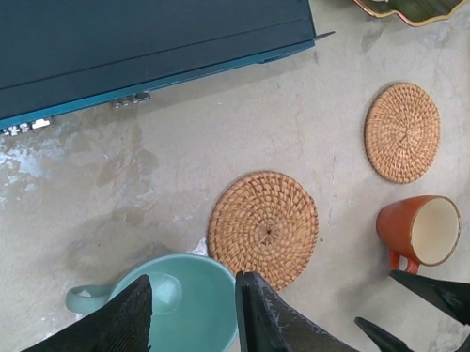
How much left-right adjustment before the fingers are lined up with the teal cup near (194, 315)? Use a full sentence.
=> The horizontal offset in the image from the tool tip to the teal cup near (194, 315) is 1.3 centimeters to the left.
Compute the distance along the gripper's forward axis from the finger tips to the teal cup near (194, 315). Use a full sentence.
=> Counting only the direction the gripper points, the teal cup near (194, 315) is ahead of the jaw tips by 6.5 centimeters.
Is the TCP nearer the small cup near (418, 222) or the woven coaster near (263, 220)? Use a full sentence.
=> Measured against the small cup near (418, 222) and the woven coaster near (263, 220), the gripper tips sit closer to the woven coaster.
